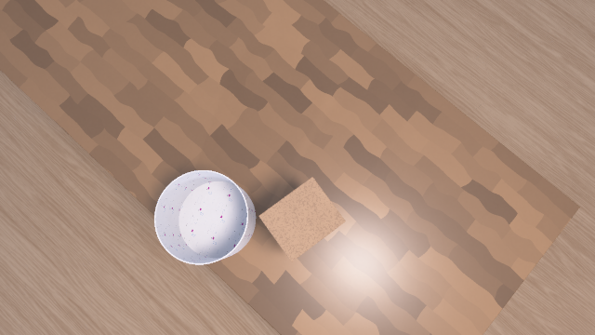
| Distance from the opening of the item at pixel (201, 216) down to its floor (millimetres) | 156 |
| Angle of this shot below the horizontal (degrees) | 80 |
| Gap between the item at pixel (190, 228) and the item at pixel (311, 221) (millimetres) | 29 |
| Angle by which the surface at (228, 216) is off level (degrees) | 0 |
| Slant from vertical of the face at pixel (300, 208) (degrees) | 90 |
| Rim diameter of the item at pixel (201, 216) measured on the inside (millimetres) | 186 |
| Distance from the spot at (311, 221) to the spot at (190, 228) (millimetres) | 369 |
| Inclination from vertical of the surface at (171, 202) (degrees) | 0 |
